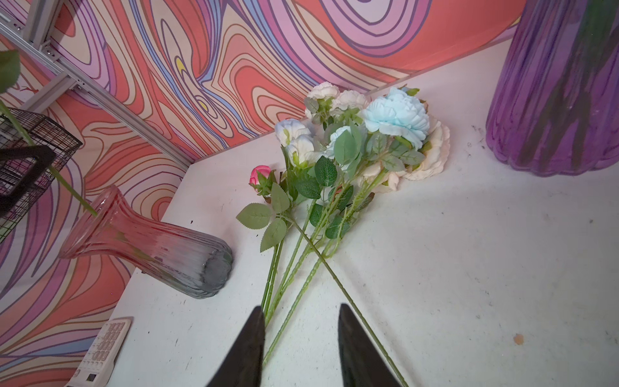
Input: If you cut out the stem near column 321, row 258 and the pink vase near column 177, row 254 and pasted them in a row keeping their left-to-right order, which would be leftmost, the pink vase near column 177, row 254 or the stem near column 321, row 258?
A) the pink vase
B) the stem
Output: A
Input: Tapping the pink vase near column 177, row 254 on its right side as the camera sees it: will that move the pink vase near column 177, row 254 away from the stem near column 321, row 258?
A) no
B) yes
Output: B
